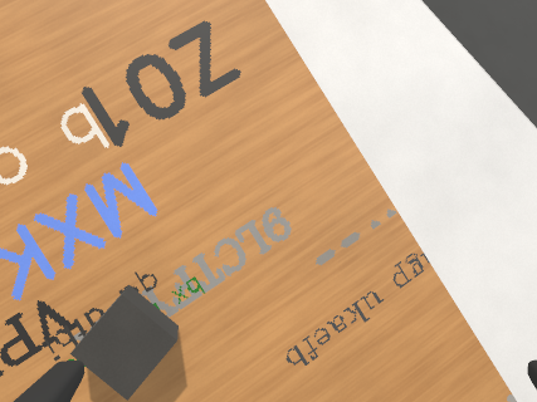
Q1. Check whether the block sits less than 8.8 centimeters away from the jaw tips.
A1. no

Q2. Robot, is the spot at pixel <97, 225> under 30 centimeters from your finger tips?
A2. yes

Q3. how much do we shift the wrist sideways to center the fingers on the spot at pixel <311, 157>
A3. right: 0.6 centimeters

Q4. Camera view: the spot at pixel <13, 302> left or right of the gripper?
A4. left

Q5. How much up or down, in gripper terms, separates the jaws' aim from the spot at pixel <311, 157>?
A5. up: 1.3 centimeters

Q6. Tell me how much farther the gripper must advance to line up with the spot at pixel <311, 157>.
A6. 14.7 centimeters

